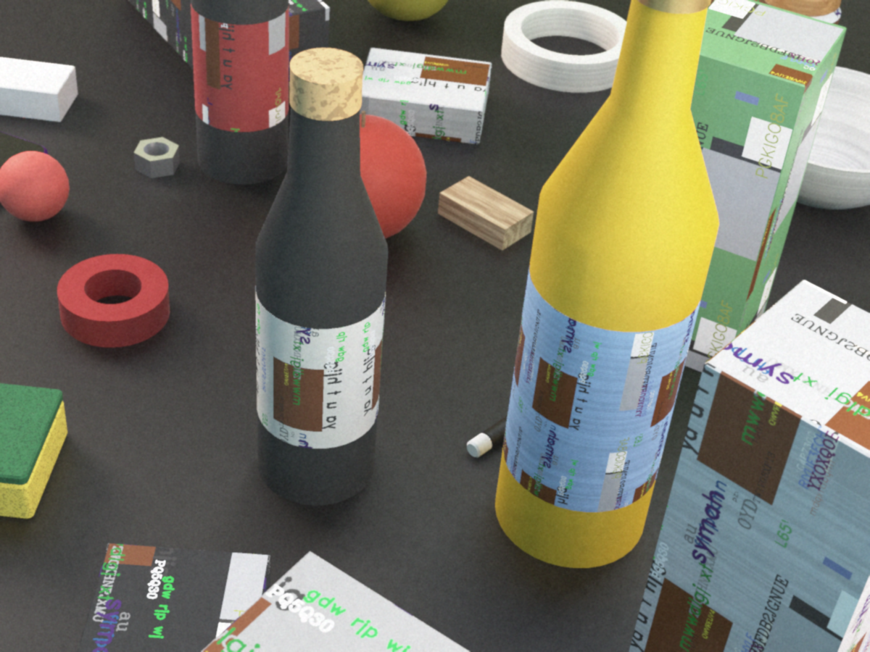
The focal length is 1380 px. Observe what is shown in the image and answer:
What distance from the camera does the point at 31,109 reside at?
940 millimetres

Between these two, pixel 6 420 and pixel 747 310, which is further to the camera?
pixel 747 310

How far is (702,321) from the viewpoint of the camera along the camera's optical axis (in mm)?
771

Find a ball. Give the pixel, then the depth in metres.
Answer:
[33, 186], 0.827 metres

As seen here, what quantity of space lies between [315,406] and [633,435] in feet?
0.487

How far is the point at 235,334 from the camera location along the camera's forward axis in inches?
31.01

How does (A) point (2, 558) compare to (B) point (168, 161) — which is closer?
(A) point (2, 558)

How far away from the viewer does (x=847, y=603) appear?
473 mm

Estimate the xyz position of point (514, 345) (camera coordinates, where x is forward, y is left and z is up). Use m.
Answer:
(0.798, -0.046, -0.011)

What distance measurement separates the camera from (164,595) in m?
0.607

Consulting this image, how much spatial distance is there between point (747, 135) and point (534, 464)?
201 millimetres

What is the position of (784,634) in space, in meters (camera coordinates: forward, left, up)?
(0.501, -0.127, -0.112)

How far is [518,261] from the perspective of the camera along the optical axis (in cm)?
86.0

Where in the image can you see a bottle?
(320,296)

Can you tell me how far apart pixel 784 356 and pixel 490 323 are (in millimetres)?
350

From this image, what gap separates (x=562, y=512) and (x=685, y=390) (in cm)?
16.1

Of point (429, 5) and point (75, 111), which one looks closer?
point (75, 111)

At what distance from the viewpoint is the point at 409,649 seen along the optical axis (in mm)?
434

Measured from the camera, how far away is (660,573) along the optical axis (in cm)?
53.2
